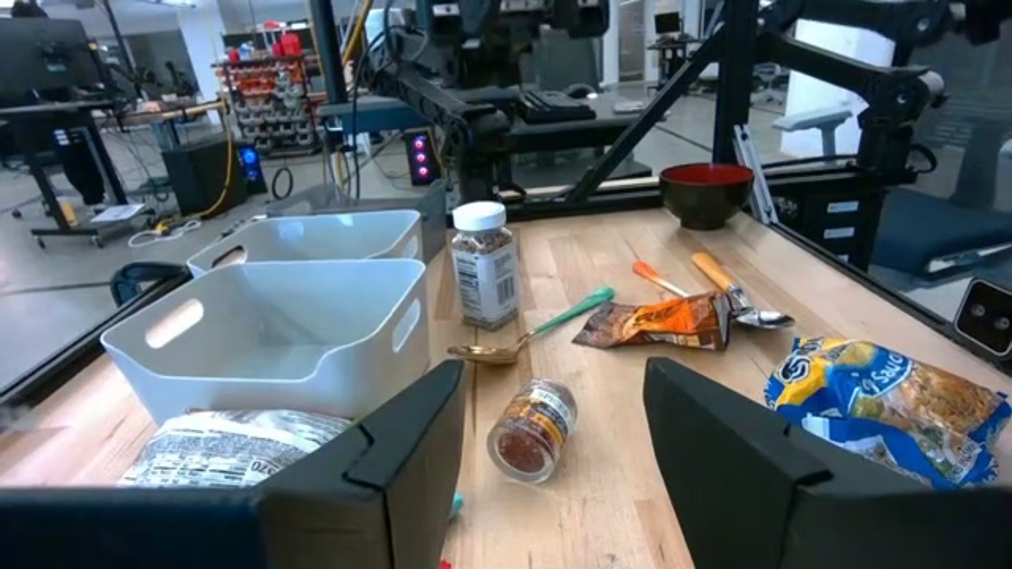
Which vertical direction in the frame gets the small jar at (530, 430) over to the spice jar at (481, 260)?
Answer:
up
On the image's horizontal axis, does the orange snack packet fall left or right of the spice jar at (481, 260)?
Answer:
right
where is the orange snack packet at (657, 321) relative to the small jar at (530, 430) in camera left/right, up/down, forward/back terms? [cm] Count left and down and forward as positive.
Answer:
-11, -5, +13
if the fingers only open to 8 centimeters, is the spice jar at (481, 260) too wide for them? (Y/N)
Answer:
N
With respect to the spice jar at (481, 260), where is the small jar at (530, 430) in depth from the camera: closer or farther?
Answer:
closer
